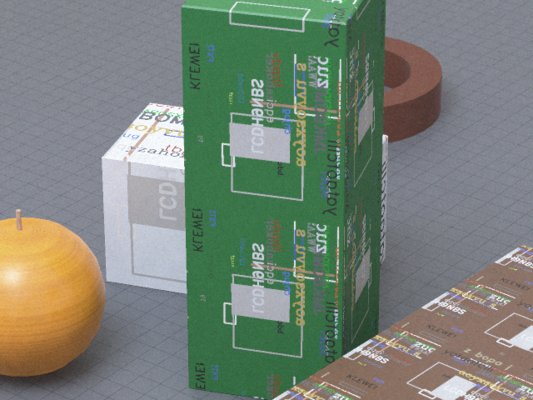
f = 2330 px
Question: Let me know the depth of the point at <474, 150>. I need it in m. Roughly is fine.
Answer: 1.35

Question: what depth is the point at <54, 362> at
I need it in m. Roughly is fine.
Answer: 1.11

Question: What's the camera depth reading for the point at <327, 293>? I need it in m. Roughly is fine.
Answer: 1.07

Question: Which is the more distant of the point at <453, 382> and the point at <152, 279>?
Answer: point at <152, 279>

Question: The point at <347, 127> is how far from the camera? I need it in m. Roughly is fine.
Answer: 1.04

